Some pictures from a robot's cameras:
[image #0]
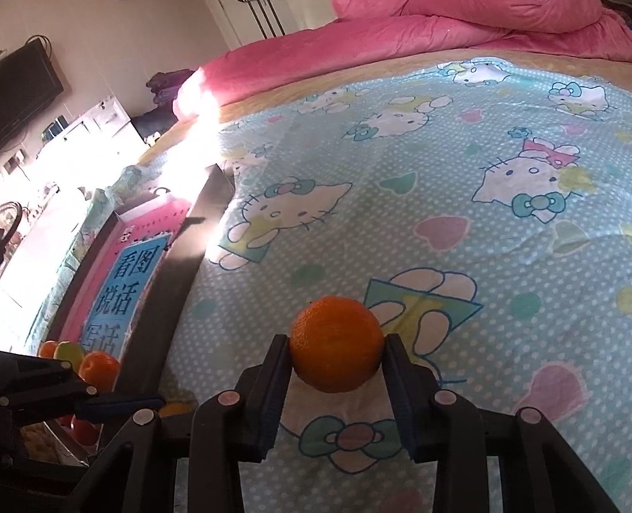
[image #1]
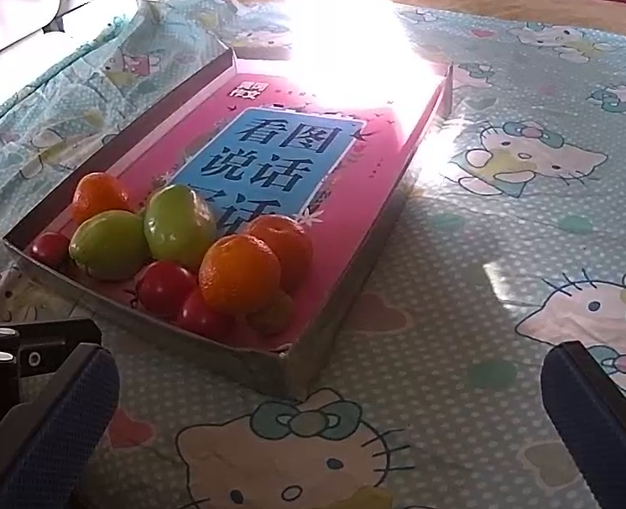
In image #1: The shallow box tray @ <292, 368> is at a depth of 222 millimeters.
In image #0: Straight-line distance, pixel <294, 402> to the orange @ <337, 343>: 62 millimeters.
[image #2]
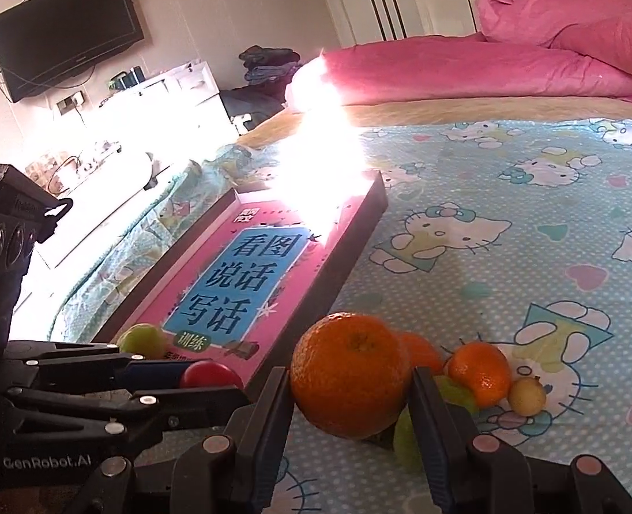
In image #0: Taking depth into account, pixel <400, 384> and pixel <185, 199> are 323 millimeters apart.
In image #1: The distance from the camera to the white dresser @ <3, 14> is 1046 millimeters.
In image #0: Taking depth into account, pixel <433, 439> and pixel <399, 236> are 137 millimeters apart.
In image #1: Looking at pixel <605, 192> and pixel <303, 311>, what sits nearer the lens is pixel <303, 311>.
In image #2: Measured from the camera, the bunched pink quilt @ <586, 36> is 463 millimeters away.
